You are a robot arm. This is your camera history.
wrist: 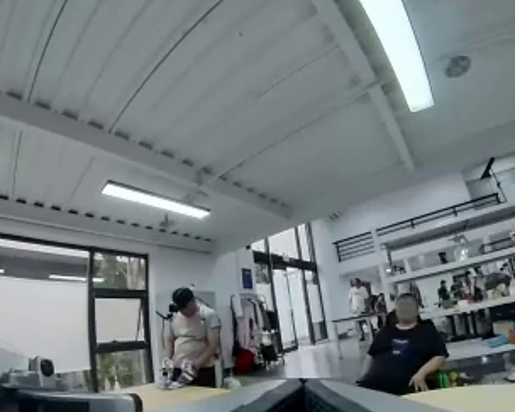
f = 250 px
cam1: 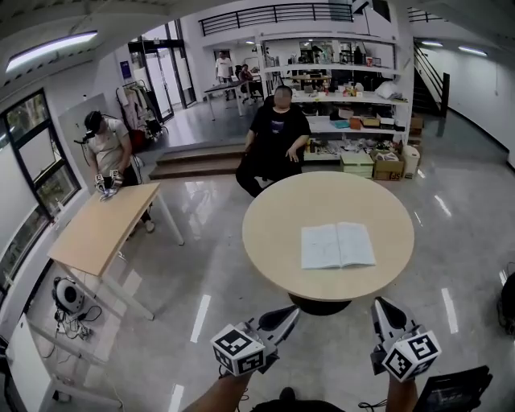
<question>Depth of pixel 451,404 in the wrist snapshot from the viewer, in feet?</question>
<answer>1.9 ft</answer>
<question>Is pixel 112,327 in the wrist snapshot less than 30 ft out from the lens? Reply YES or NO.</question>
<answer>YES</answer>
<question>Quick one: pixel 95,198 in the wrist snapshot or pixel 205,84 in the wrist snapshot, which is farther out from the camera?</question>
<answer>pixel 95,198 in the wrist snapshot</answer>
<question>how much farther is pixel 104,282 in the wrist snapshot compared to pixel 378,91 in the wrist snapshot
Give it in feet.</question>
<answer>6.0 ft</answer>
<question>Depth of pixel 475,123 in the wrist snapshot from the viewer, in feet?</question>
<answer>7.2 ft</answer>
